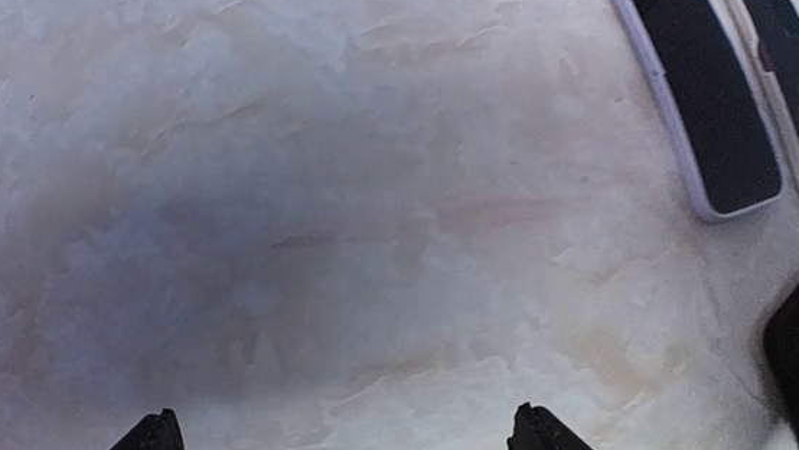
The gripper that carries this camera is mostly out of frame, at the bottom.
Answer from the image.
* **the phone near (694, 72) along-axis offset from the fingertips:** 17.1 centimeters
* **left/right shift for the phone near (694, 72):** right: 19.6 centimeters
